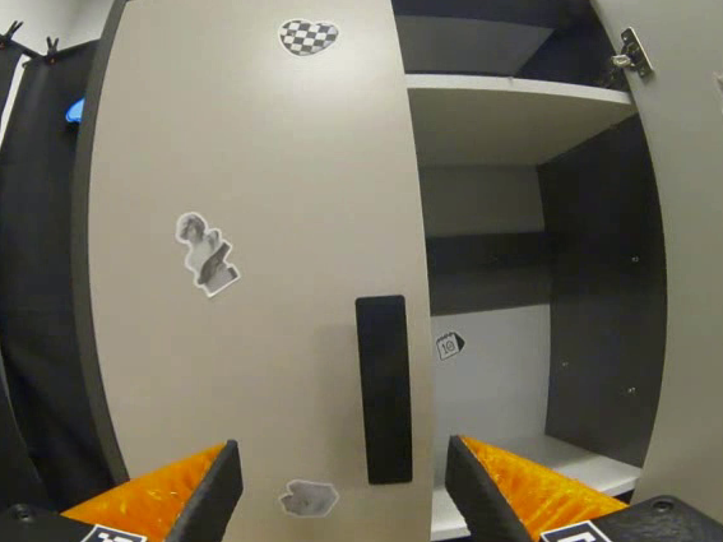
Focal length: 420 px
The distance from the camera to the lone grey shoe cabinet seen at column 253, row 290 is 0.259 m.
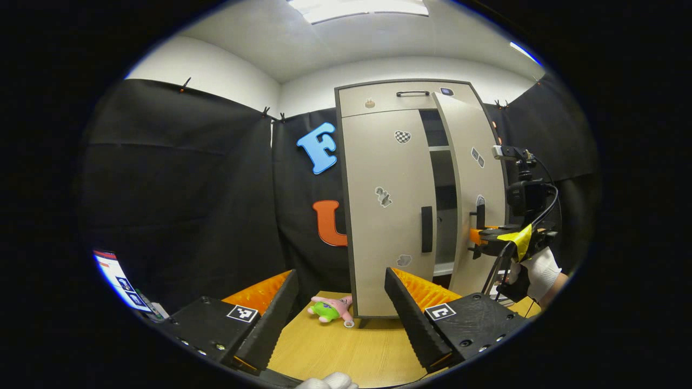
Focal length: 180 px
The distance from the camera to the tall beige shoe cabinet seen at column 378, row 216 is 0.463 m.
